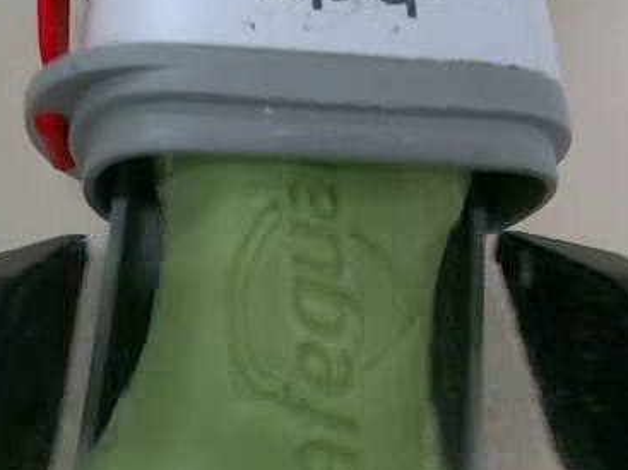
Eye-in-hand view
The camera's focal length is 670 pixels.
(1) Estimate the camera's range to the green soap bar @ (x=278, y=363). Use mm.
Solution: That's 68 millimetres.
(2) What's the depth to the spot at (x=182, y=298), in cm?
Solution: Its depth is about 7.2 centimetres.
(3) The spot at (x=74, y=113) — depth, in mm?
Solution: The spot at (x=74, y=113) sits about 76 millimetres away.
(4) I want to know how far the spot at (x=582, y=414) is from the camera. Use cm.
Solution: Roughly 8.4 centimetres.
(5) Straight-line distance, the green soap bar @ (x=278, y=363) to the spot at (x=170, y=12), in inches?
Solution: Close to 1.6 inches.
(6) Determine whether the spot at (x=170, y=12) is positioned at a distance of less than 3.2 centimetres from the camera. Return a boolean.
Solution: false
